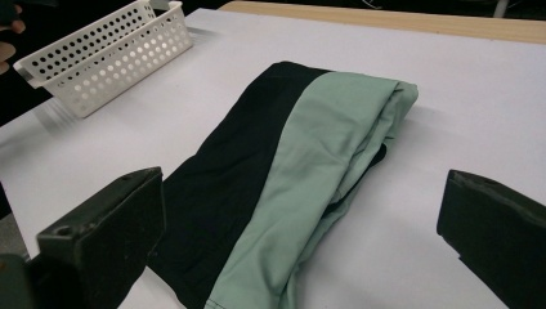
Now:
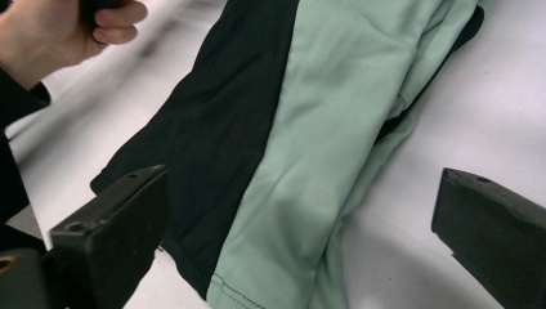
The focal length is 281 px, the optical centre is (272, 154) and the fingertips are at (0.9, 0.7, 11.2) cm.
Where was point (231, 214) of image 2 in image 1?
[225, 256]
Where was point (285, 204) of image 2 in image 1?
[264, 251]
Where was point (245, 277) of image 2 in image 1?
[232, 300]
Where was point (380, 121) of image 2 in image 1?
[325, 204]
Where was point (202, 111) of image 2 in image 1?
[209, 184]
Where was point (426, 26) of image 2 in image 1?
[355, 151]
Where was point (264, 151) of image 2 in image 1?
[252, 215]
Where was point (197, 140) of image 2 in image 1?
[203, 203]
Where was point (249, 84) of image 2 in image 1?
[246, 170]
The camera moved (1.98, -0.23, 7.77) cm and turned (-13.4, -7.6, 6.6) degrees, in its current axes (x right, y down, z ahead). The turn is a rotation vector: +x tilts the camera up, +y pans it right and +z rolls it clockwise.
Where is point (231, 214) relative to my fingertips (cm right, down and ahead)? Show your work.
Match in image 1: (225, 256)
Lens distortion: small
Without the rotation = (225, 256) rotated by (13.4, 7.6, -6.6) degrees = (272, 188)
Shift in x = 272 - 231 = 41 px
Pixels from centre = 272 - 272 = 0 px
Depth = (focal length × move right - pixels from centre × move ahead) / shift = (281 × 1.98 - 0 × 7.77) / 41 = (556.38 - 0) / 41 = 556.38 / 41 = 13.6 cm
Right of the camera = (x - centre x) × depth / focal length = (231 - 272) × 13.6 / 281 = -2.0 cm
Down from the camera = (y - centre y) × depth / focal length = (214 - 154) × 13.6 / 281 = 2.9 cm
Offset = (right, down, depth) - fingertips = (-2.0, 2.9, 13.6) - (0.9, 0.7, 11.2) = (-2.9, 2.2, 2.4) cm
If I closed now, would that point be between the fingertips? no
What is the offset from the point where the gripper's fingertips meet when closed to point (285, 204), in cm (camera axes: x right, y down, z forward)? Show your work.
Match in image 1: (264, 251)
Lens distortion: small
Without the rotation = (264, 251) rotated by (13.4, 7.6, -6.6) degrees = (308, 180)
Shift in y = 180 - 204 = -24 px
Pixels from centre = 180 - 154 = 26 px
Depth = (focal length × move down - pixels from centre × move ahead) / shift = (281 × (-0.23) - 26 × 7.77) / (-24) = (-64.63 - 202.02) / (-24) = -266.65 / (-24) = 11.1 cm
Right of the camera = (x - centre x) × depth / focal length = (285 - 272) × 11.1 / 281 = 0.5 cm
Down from the camera = (y - centre y) × depth / focal length = (204 - 154) × 11.1 / 281 = 2.0 cm
Offset = (right, down, depth) - fingertips = (0.5, 2.0, 11.1) - (0.9, 0.7, 11.2) = (-0.4, 1.3, -0.1) cm
If I closed now, would that point be between the fingertips? maybe
